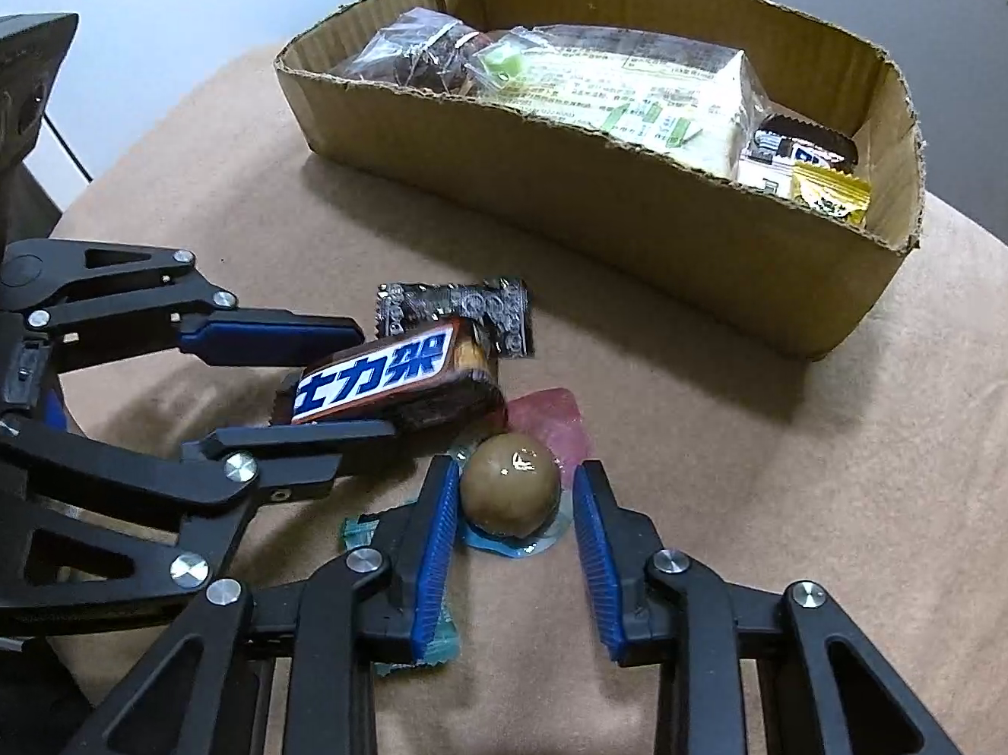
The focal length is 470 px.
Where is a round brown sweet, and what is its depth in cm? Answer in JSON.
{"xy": [509, 482], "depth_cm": 11.3}
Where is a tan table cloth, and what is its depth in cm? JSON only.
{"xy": [843, 478], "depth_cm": 11.6}
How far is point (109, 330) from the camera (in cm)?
9.8
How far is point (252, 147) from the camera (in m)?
0.236
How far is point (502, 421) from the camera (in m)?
0.135
